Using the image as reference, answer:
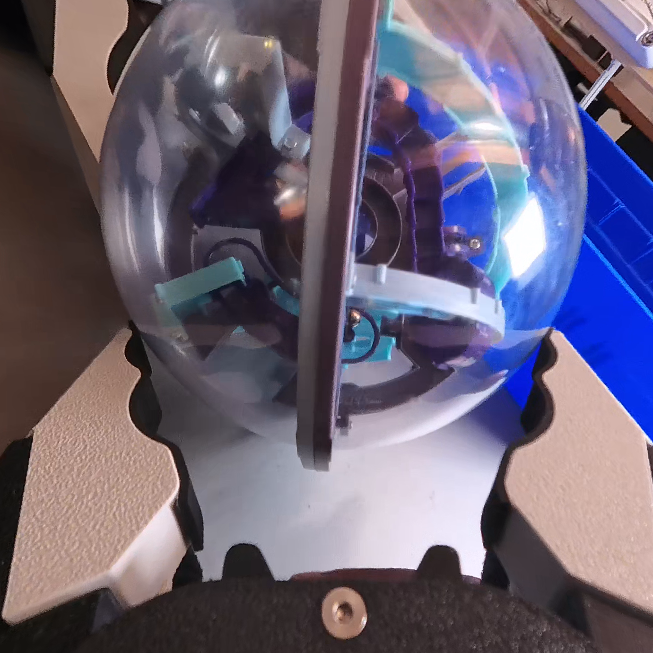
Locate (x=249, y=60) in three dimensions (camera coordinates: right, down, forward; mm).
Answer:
(-17, -58, 88)

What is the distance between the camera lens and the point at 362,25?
0.215 ft

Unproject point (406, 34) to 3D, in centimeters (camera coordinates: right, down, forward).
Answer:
(1.7, -6.1, 8.3)

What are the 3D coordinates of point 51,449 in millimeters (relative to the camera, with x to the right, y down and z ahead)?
(-55, 25, 79)

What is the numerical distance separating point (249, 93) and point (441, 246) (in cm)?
5.4

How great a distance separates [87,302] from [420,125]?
0.533 feet

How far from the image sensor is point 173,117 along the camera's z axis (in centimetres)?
9.2

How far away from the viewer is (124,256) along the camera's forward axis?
0.101 meters

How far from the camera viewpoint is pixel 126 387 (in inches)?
3.74

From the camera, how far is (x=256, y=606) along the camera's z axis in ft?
0.159

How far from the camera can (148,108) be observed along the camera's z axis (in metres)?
0.094

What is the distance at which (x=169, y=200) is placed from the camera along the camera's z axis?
0.094m

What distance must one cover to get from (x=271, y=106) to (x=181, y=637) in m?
0.095

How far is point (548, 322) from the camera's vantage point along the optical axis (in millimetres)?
104

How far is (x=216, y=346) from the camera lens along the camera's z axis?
9.7 cm

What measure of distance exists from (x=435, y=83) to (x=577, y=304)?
0.171 meters

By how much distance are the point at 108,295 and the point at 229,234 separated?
123 millimetres
